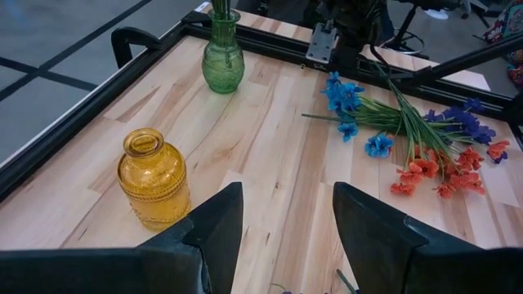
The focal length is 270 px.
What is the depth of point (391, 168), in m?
0.42
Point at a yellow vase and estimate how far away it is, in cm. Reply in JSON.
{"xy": [151, 166], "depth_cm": 24.4}
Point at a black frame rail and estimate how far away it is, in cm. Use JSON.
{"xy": [445, 92], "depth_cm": 56.5}
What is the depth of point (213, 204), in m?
0.08
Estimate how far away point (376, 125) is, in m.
0.47
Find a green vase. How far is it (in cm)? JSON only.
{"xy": [222, 64], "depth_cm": 44.1}
